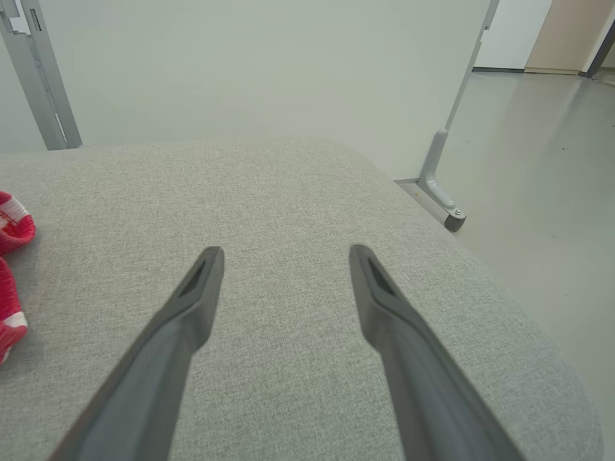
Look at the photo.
<question>How far is the spot at pixel (x=8, y=315) from me, looking through this camera? Report lengths in cm. Return JSON.</question>
<answer>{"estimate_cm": 16.8}</answer>
<question>Distance from camera to the spot at pixel (x=540, y=51) minus distance to the spot at pixel (x=549, y=117): what is it? Report lengths in cm. Return JSON.</question>
<answer>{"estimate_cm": 89.2}</answer>
<question>Give the depth of the spot at pixel (x=337, y=187) relative to the camera. Report lengths in cm. Return JSON.</question>
<answer>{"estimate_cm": 38.0}</answer>
<question>Say the depth of the spot at pixel (x=163, y=409). Report lengths in cm. Return JSON.</question>
<answer>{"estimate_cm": 6.3}</answer>
<question>From the camera, how far is the spot at pixel (x=555, y=32)? Report lengths in cm. Return JSON.</question>
<answer>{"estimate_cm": 331.8}</answer>
